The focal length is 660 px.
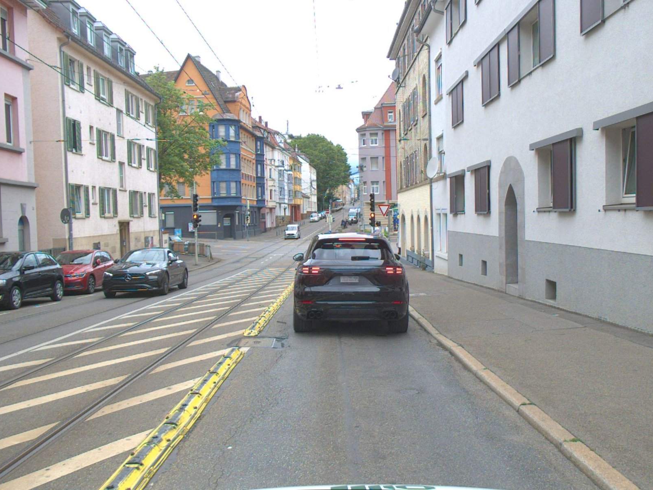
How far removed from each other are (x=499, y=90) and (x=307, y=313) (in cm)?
906

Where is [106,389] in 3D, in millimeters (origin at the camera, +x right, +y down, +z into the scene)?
(-2398, 1506, 7297)

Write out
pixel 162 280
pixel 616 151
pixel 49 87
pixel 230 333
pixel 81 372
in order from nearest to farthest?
pixel 81 372 < pixel 616 151 < pixel 230 333 < pixel 162 280 < pixel 49 87

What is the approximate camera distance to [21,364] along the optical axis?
9060mm

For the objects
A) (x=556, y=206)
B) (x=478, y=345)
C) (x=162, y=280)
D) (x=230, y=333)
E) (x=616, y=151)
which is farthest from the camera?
(x=162, y=280)

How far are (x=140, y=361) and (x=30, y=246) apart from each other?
65.9 ft

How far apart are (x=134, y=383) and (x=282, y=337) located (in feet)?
12.5

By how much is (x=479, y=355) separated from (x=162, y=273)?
45.5 feet

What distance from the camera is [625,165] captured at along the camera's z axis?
10420mm

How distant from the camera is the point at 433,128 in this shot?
2835 centimetres

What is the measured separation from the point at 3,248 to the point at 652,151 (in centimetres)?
2259

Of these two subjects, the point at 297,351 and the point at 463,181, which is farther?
the point at 463,181

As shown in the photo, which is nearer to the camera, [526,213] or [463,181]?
[526,213]

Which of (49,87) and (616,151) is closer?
(616,151)

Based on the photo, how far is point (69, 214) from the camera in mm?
30341

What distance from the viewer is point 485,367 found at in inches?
311

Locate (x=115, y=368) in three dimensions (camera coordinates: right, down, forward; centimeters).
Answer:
(-267, 149, 845)

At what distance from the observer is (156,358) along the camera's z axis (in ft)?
30.5

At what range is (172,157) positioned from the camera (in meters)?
50.7

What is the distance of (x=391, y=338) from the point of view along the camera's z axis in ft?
36.2

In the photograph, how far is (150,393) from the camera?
696cm

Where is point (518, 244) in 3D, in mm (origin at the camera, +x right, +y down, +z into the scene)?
(4840, 0, 16467)

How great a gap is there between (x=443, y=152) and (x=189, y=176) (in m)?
28.1
